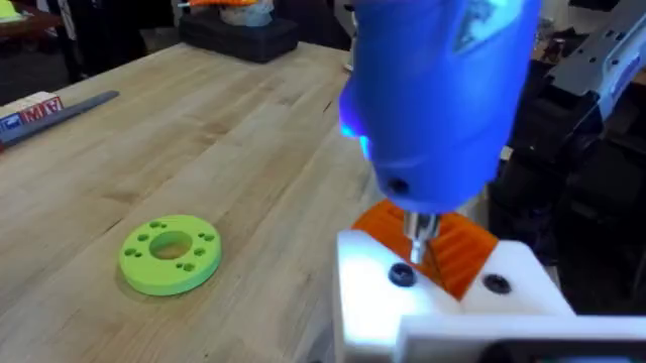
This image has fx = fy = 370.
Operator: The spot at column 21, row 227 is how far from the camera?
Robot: 36.8 cm from the camera.
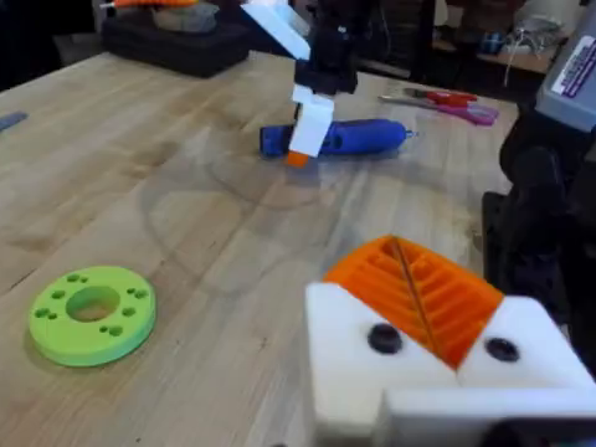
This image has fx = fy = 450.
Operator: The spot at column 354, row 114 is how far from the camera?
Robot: 74.5 cm from the camera.
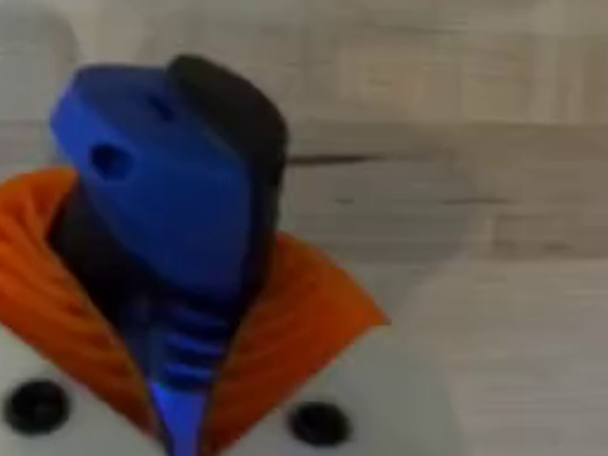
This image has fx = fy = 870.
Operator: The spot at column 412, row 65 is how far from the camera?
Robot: 28.7 cm from the camera.
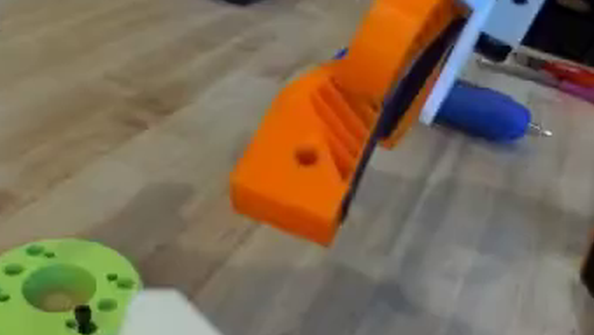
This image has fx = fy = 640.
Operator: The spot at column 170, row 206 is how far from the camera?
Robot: 45.5 cm from the camera.
